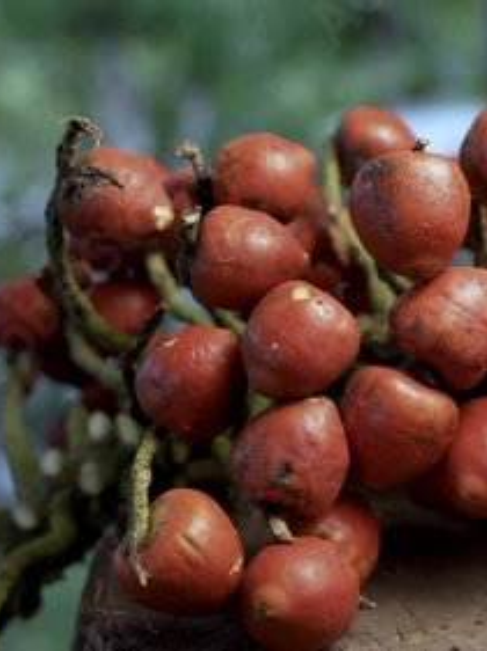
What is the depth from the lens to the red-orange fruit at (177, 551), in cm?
64.3
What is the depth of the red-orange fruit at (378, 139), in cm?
77.8
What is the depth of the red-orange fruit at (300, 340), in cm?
65.0
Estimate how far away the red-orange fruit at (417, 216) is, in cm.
66.5
